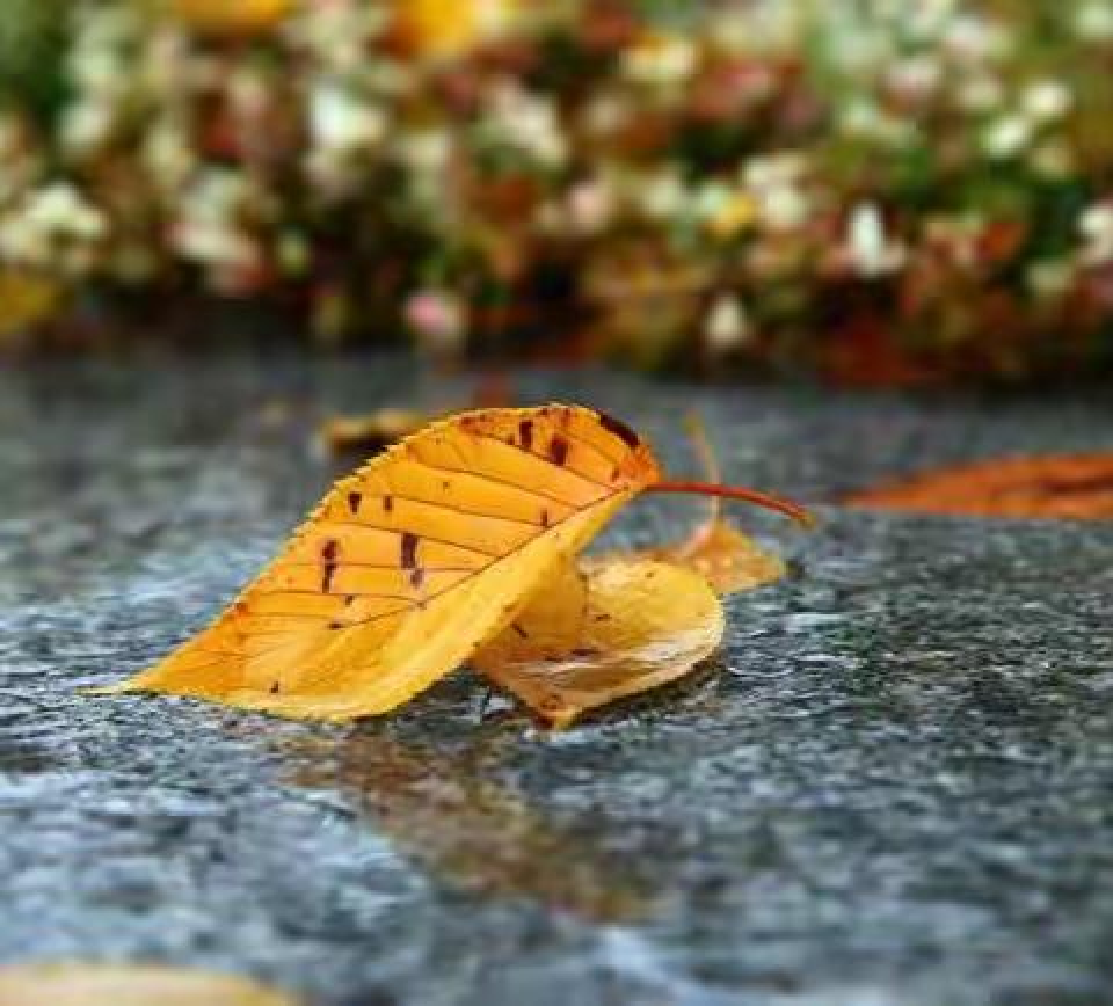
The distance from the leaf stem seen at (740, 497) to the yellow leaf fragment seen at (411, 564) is 4.7 centimetres.
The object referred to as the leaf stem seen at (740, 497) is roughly 2.1 centimetres long.
